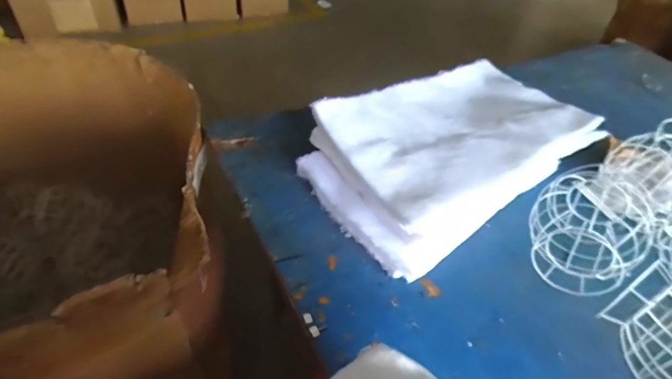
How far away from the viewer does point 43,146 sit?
1085mm

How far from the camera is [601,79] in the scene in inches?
40.51

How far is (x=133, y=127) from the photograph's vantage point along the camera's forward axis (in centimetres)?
111.1

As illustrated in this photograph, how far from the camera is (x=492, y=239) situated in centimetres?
61.2

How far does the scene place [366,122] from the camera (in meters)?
0.654

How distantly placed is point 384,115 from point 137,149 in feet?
2.582

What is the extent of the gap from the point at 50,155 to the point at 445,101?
101.5 centimetres

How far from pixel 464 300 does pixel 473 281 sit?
32 millimetres

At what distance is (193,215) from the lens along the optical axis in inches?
24.11

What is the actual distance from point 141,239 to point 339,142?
82.7 cm

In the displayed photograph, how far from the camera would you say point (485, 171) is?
59.7 centimetres

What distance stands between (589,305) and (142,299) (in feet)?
1.877

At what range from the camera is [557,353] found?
500mm

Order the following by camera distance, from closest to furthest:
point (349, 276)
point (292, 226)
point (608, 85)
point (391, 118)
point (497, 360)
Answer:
point (497, 360)
point (349, 276)
point (292, 226)
point (391, 118)
point (608, 85)

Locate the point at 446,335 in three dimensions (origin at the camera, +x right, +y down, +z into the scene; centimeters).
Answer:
(13.4, 17.6, 50.7)

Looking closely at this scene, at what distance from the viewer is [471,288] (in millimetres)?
553

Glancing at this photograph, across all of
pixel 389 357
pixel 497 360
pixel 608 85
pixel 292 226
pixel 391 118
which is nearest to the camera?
pixel 389 357

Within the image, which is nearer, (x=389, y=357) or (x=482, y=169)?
(x=389, y=357)

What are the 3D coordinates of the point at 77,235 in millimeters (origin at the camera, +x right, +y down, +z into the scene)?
(-678, 121, 1099)

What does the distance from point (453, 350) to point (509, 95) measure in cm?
47.5

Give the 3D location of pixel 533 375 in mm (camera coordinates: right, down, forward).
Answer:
(224, 212, 475)

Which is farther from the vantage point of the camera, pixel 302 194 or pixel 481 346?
pixel 302 194

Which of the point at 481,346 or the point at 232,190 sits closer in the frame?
the point at 481,346
